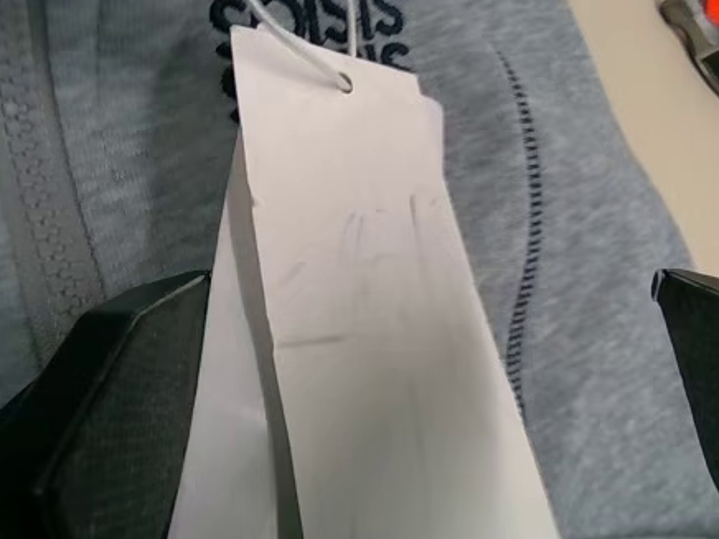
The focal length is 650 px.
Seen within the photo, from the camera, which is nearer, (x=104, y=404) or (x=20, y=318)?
(x=104, y=404)

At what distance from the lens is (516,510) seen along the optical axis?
0.103 meters

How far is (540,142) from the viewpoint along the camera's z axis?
0.161 metres

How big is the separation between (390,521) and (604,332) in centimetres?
9.2

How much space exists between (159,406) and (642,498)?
131 mm

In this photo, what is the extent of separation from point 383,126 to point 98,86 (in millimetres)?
49

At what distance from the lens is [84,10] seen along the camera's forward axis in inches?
4.16

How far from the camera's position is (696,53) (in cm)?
36.7

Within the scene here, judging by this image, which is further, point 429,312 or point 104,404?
point 429,312

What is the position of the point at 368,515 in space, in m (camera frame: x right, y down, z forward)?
(0.001, 0.035, 0.093)

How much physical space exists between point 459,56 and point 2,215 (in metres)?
0.104

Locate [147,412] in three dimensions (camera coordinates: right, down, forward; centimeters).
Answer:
(-2.4, 1.6, 7.6)

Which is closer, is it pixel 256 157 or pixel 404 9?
pixel 256 157

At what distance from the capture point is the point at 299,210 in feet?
0.347

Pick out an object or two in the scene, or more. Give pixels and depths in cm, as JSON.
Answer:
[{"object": "white paper tag", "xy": [357, 383], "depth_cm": 10.0}]

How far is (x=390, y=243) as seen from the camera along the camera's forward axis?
0.112 m

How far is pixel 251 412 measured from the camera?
0.094 metres

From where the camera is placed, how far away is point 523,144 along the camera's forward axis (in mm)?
155
